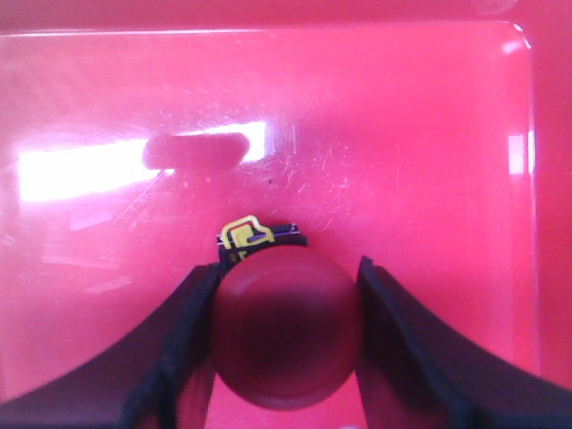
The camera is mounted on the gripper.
Prompt: If I drew a straight line from the point at column 32, row 71 to the point at column 387, row 359, how long would it be (millimetres)?
Response: My estimate is 148 mm.

Prompt: How much distance lies between the point at column 379, row 349 and the point at column 177, row 52, point to point (millimetres)?
Response: ~124 mm

Prompt: Give me the range from the camera to the point at column 392, row 165. Use millimetres.
Response: It's roughly 178 mm from the lens.

Prompt: Is the point at column 379, row 349 nearer the camera than the point at column 177, row 52, or is it the reverse?
Response: The point at column 379, row 349 sits closer.

Prompt: Find the distance between the point at column 47, row 367 and the point at column 534, row 63. Use millimetres.
Response: My estimate is 224 mm.

